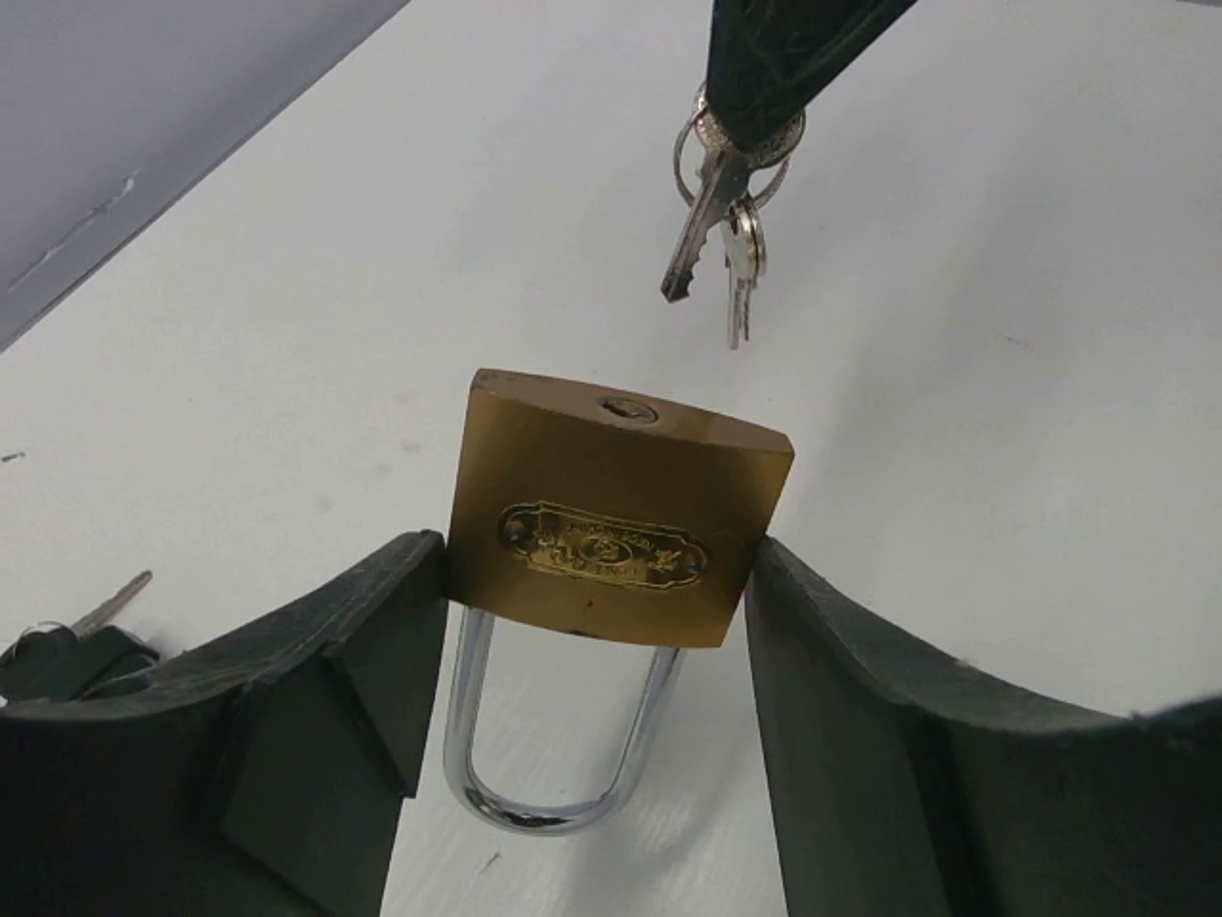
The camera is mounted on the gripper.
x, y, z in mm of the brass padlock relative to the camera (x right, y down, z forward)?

[-1, 8, 128]

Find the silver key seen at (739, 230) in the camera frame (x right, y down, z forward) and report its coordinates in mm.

[23, -46, 144]

